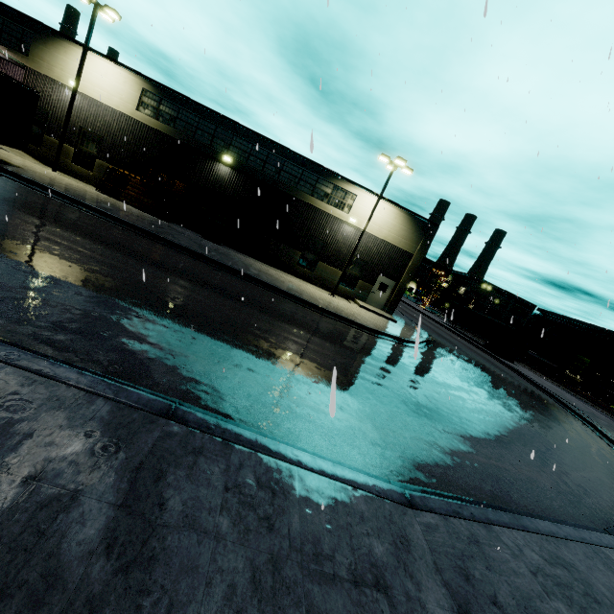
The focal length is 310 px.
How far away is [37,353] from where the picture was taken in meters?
4.29

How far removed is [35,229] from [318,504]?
10649mm

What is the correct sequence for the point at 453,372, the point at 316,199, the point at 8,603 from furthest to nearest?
the point at 316,199
the point at 453,372
the point at 8,603

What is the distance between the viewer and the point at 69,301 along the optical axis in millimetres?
6066

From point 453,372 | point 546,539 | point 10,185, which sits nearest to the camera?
point 546,539

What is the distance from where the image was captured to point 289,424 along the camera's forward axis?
18.0ft

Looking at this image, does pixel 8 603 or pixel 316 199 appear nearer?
pixel 8 603

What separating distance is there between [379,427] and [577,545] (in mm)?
3853

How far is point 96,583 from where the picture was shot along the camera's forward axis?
85.8 inches

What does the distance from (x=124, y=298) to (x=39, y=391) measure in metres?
4.16

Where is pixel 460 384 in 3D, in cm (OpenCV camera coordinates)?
(735, 371, 1475)

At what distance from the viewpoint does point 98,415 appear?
3.51m

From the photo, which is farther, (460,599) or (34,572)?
(460,599)

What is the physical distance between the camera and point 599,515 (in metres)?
7.81

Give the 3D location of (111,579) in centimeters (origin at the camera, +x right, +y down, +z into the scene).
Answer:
(-142, 199, 224)

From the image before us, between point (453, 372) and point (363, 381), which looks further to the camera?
point (453, 372)

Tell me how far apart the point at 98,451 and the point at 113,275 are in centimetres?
644

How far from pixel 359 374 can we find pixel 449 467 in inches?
141

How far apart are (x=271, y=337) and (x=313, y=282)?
15.0 meters

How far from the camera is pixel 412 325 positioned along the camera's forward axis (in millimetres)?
26062

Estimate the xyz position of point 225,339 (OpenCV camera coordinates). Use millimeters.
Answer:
(-2018, 800, 7641)

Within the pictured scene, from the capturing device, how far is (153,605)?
221 centimetres

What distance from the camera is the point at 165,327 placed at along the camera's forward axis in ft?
22.3
